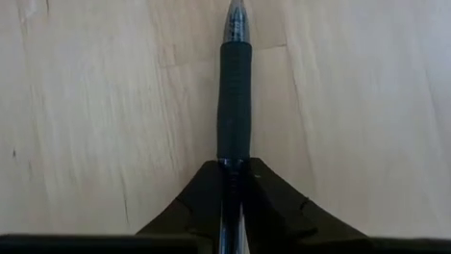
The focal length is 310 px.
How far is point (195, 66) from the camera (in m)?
0.085
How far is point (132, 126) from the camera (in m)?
0.084
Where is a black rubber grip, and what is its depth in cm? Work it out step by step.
Location: (235, 51)
Endpoints: (233, 159), (235, 42)
Size in pixels = √((235 − 233)² + (159 − 42)²) = 117 px
Real size ≈ 3.2 cm
Depth = focal length × real size ÷ size in pixels = 310 × 3.2 ÷ 117 = 8.5 cm
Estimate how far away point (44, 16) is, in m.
0.088
